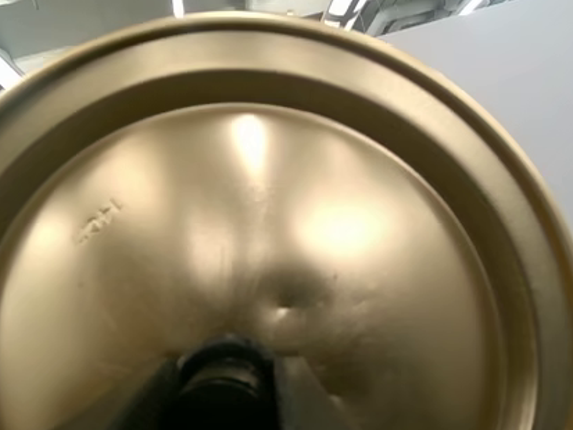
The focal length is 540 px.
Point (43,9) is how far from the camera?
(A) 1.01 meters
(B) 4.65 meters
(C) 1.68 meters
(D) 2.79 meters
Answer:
(C) 1.68 meters
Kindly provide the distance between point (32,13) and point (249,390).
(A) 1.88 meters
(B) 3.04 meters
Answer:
(A) 1.88 meters
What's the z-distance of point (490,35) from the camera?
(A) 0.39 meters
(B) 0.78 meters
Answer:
(A) 0.39 meters
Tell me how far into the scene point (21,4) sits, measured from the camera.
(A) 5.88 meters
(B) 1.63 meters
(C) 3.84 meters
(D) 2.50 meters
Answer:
(B) 1.63 meters
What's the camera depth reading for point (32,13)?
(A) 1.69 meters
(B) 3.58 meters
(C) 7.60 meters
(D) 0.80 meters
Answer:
(A) 1.69 meters
